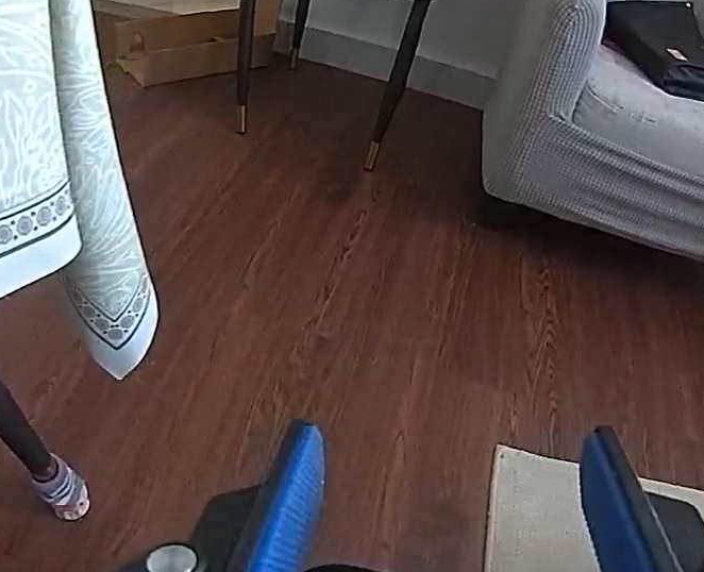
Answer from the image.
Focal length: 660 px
The estimated depth of the grey armchair located at column 668, row 121 from the camera is 99.6 cm.
Of point column 37, row 554 and the rug located at column 530, row 504, the lower depth value goes to point column 37, row 554.
Of the pair point column 11, row 342 and point column 574, row 91, the one farther out is point column 574, row 91.
Compared with point column 579, row 437, point column 355, row 106 is farther from the lens by 66.5 cm.
Point column 215, row 451 sits 80.6 cm from the camera.
The range from the camera to point column 278, row 238 is 114.4 cm.
